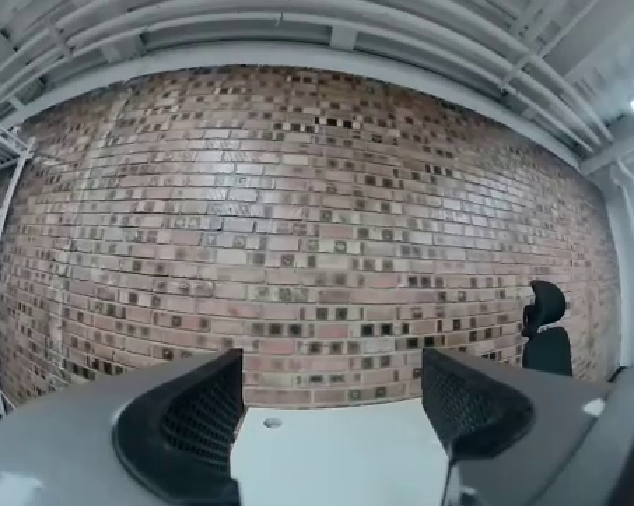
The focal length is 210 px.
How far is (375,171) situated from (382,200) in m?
0.139

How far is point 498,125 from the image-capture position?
3.419ft

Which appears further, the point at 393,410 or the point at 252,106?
the point at 252,106

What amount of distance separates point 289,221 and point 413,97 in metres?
1.039

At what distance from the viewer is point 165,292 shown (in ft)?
2.164

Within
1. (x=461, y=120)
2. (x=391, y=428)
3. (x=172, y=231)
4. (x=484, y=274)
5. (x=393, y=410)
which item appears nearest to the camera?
(x=391, y=428)

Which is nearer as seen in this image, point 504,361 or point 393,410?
point 393,410

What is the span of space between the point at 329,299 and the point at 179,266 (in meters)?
0.544

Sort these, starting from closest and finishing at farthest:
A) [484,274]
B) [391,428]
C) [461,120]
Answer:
[391,428] → [484,274] → [461,120]

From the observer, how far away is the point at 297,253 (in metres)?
0.736

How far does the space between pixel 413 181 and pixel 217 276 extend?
878 millimetres

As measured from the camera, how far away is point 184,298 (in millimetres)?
664

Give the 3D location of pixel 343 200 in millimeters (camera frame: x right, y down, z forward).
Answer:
(101, -204, 794)

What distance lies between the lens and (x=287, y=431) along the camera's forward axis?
492 mm

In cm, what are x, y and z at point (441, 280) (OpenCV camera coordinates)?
(50.5, 11.2, 76.9)

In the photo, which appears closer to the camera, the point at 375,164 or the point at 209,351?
the point at 209,351

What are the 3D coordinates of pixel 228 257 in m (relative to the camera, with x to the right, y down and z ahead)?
(-0.307, 0.017, 0.709)

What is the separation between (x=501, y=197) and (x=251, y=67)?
1543mm

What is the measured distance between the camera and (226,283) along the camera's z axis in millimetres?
691

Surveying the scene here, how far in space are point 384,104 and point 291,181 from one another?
0.681 metres

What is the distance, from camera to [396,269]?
29.91 inches

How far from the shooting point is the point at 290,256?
28.82 inches

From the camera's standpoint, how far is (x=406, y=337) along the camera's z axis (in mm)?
712
